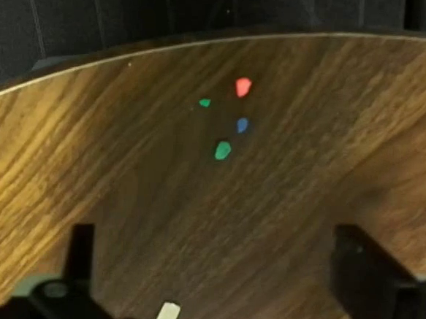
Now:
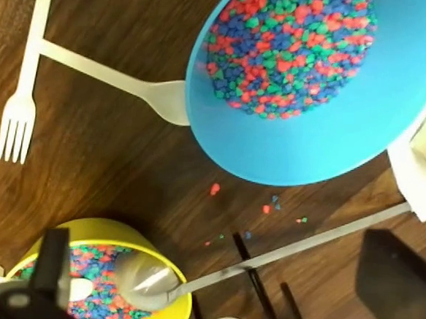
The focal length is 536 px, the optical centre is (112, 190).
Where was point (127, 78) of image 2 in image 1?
out of view
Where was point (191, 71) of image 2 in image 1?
out of view
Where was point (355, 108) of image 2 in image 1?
out of view
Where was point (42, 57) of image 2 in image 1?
out of view
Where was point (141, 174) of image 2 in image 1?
out of view
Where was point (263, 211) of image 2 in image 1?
out of view
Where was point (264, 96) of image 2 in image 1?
out of view
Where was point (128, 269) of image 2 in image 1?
out of view
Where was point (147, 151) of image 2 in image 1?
out of view
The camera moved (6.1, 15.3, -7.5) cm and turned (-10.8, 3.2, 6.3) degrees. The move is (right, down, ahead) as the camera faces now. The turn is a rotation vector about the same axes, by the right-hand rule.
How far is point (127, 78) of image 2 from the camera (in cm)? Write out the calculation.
Same point in image 1: out of view, so can't triangulate
Depth ≈ 40.8 cm
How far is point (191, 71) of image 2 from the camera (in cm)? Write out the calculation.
Same point in image 1: out of view, so can't triangulate
Depth ≈ 34.3 cm
